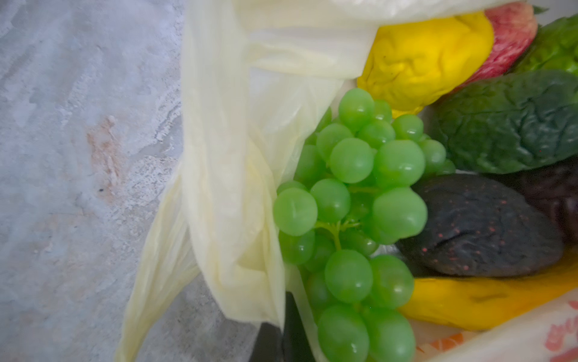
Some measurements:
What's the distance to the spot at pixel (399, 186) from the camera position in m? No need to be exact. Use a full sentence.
In camera coordinates, the spot at pixel (399, 186) has a depth of 0.09 meters.
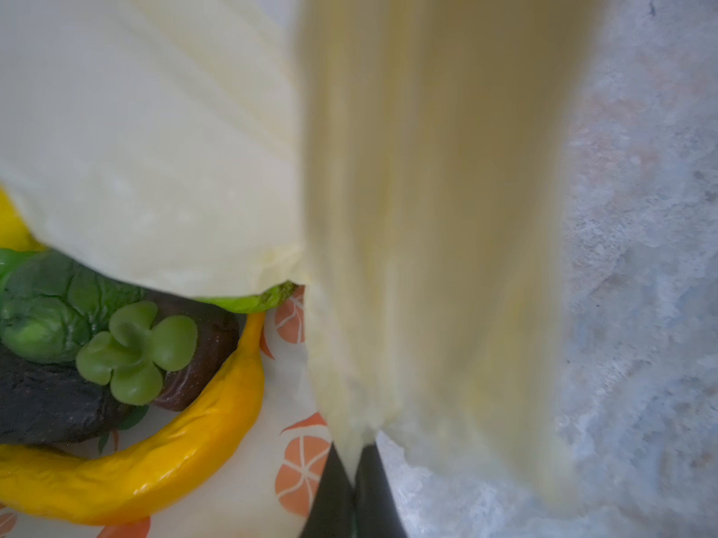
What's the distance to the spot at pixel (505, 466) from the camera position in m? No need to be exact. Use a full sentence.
In camera coordinates, the spot at pixel (505, 466) has a depth of 0.17 meters.
